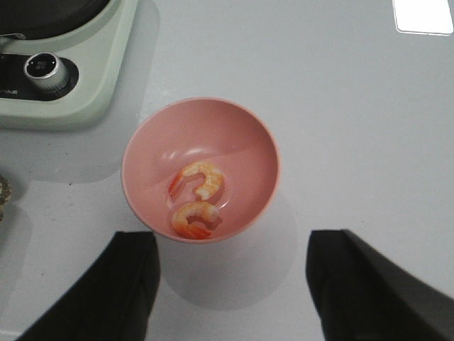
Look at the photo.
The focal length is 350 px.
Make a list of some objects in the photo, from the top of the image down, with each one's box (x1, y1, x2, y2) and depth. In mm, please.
white square object: [393, 0, 454, 35]; 450 mm
green portable stove: [0, 0, 138, 130]; 341 mm
pink bowl: [121, 97, 279, 243]; 346 mm
cooked shrimp: [168, 161, 223, 200]; 342 mm
cooked shrimp: [171, 201, 218, 239]; 321 mm

